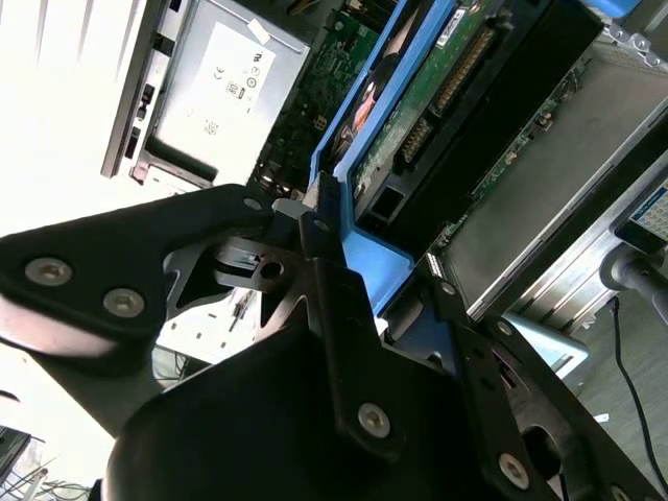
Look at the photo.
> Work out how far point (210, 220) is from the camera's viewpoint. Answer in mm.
95 mm
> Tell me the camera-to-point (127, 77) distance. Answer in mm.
275 mm
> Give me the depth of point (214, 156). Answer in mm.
318 mm
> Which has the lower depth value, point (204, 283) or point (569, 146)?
point (204, 283)
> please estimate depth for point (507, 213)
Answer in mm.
425 mm
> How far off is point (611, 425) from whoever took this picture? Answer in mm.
2056 mm
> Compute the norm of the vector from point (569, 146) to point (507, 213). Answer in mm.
83 mm
